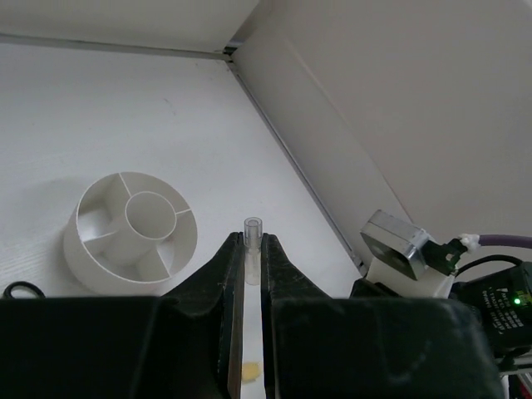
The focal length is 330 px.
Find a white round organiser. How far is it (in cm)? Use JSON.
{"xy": [131, 230], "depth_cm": 35.4}
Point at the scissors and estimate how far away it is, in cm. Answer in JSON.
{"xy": [30, 287], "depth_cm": 36.5}
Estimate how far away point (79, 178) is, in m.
0.464
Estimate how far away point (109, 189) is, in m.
0.411
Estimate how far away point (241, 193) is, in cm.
66.9
